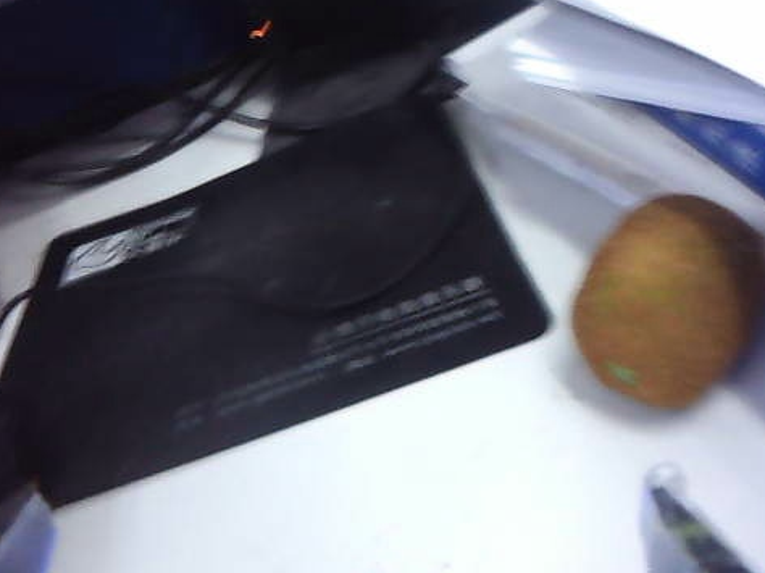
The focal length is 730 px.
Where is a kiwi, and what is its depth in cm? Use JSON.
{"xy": [668, 302], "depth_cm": 22.6}
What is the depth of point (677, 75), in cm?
25.3
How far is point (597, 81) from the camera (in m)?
0.27
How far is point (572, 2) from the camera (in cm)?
25.9
